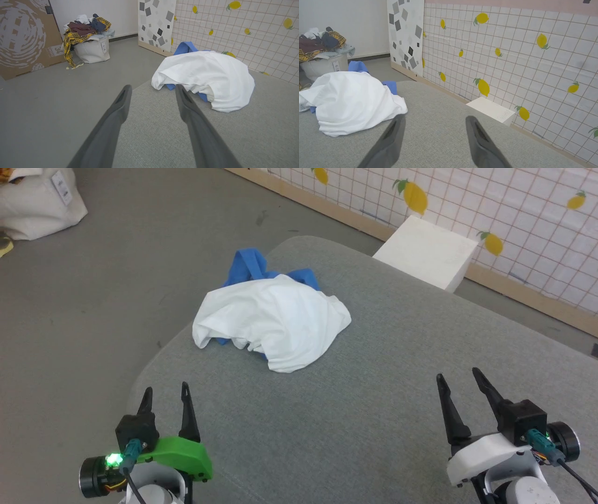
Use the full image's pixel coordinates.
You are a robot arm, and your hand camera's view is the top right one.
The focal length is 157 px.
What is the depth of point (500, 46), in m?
0.79
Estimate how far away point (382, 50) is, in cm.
200.3
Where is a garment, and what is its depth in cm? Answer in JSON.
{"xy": [353, 99], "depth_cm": 32.7}
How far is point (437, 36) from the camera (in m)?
1.08
